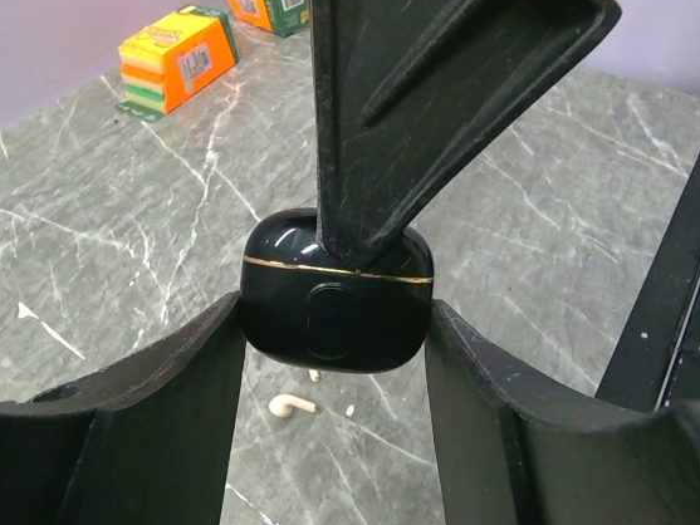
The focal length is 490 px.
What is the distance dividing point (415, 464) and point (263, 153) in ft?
1.168

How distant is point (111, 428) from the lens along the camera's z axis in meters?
0.067

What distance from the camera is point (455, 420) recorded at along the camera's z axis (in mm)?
102

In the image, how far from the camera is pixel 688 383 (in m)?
0.332

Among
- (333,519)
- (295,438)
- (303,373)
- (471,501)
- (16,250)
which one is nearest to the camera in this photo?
(471,501)

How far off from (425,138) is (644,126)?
0.510 m

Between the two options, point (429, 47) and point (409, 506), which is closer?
point (429, 47)

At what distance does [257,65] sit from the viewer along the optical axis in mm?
657

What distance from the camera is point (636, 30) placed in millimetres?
569

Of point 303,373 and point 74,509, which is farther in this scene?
point 303,373

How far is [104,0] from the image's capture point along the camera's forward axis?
2.094 ft

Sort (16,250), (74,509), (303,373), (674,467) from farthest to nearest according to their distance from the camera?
(16,250) → (303,373) → (74,509) → (674,467)

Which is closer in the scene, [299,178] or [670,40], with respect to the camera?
[299,178]

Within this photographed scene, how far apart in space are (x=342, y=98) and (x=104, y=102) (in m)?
0.628

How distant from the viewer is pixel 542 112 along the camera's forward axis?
1.770 feet

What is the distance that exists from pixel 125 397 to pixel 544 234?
41.0 cm

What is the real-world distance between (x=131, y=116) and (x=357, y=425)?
0.479 meters

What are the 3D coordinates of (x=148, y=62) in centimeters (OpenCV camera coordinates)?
(-23.5, -23.4, 56.9)

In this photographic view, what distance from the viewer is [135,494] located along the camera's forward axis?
74mm

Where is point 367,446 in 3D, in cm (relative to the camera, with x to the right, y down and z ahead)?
(1.2, 12.1, 32.6)

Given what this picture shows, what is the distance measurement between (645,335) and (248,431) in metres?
0.297

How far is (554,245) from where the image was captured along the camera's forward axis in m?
0.418

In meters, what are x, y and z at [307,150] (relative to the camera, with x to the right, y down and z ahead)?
(-0.046, -0.122, 0.530)
